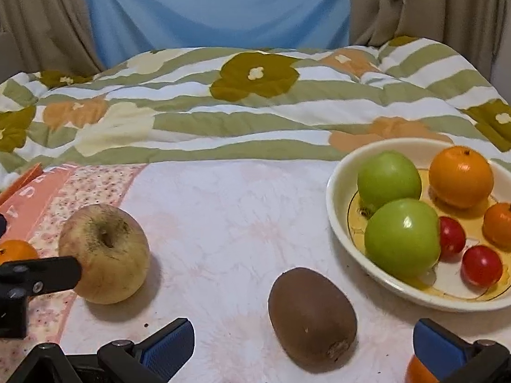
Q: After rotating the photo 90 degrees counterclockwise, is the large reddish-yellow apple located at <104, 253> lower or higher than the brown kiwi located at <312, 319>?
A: lower
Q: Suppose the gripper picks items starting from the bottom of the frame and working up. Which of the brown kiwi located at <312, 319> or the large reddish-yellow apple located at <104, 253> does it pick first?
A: the brown kiwi
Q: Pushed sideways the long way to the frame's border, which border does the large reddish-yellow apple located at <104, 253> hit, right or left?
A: right
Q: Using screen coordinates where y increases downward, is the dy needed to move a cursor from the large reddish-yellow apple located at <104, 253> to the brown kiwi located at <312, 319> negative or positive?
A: positive
